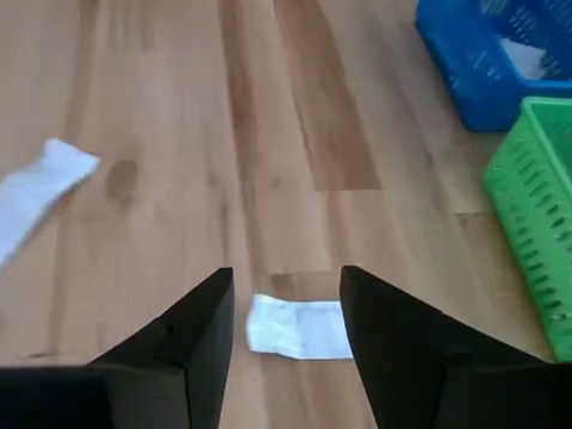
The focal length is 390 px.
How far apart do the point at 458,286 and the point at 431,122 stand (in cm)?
12.1

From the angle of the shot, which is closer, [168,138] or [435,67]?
[168,138]

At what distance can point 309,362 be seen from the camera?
18.4cm

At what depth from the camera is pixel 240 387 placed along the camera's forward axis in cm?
17.2

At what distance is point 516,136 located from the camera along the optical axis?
22.6cm

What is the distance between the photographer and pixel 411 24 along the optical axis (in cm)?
33.4

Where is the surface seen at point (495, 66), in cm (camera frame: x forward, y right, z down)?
(24.3, 12.6, -9.0)

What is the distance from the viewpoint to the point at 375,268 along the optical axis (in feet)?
0.709

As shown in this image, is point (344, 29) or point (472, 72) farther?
point (344, 29)

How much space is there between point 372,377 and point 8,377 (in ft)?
0.237

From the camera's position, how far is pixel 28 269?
174mm

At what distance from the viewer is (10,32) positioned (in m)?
0.237

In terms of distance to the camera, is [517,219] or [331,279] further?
[517,219]

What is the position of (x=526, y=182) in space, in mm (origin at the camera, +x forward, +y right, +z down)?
(223, 132, -17)

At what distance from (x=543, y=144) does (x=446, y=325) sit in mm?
177

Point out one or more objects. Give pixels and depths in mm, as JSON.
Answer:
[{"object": "flat white packet", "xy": [299, 328], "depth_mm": 189}]

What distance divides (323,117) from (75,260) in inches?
6.85

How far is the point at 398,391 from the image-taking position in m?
0.075
